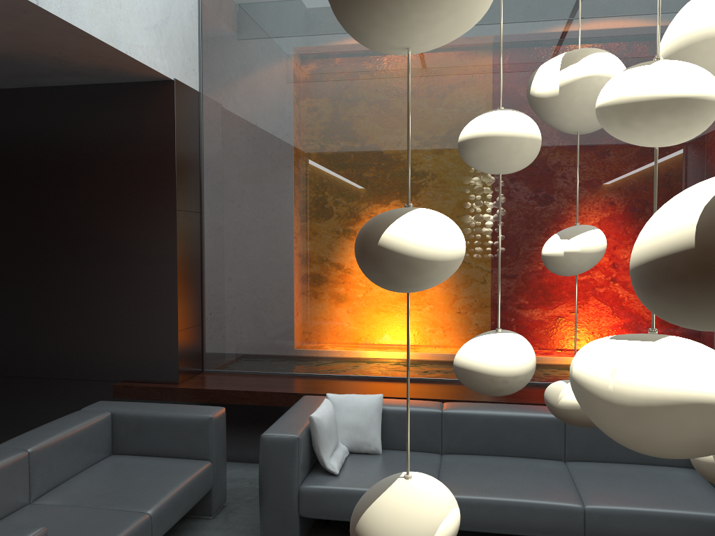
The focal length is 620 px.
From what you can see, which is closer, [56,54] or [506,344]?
[506,344]

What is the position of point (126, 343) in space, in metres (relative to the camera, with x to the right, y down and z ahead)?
(-1.86, 0.61, 4.99)

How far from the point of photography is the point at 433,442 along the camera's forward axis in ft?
13.0

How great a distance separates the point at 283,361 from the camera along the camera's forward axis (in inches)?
207

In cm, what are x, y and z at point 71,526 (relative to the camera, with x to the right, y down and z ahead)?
(-135, 122, 292)

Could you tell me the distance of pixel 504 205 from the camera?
4887 mm

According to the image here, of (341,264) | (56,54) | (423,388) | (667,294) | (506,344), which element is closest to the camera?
(667,294)

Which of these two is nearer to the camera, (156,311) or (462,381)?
(462,381)

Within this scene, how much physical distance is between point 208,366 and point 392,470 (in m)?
2.34

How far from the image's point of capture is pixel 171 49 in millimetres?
4801

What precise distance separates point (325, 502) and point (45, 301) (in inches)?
123

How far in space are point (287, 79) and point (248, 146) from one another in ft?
2.14

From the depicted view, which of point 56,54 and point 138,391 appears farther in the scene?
point 138,391

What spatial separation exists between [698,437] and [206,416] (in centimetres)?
372

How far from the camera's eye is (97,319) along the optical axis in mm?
5031

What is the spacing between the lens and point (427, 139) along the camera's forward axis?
4.98 m

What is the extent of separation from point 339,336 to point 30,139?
3.01 meters

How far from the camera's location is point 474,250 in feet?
16.2

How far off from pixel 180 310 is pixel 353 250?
58.2 inches

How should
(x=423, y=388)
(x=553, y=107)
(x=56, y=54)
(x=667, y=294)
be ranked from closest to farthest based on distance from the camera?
(x=667, y=294)
(x=553, y=107)
(x=56, y=54)
(x=423, y=388)

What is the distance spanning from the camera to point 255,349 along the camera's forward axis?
17.4 feet

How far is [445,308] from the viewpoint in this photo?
500cm

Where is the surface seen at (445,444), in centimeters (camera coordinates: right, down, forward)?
(56, 113, 396)
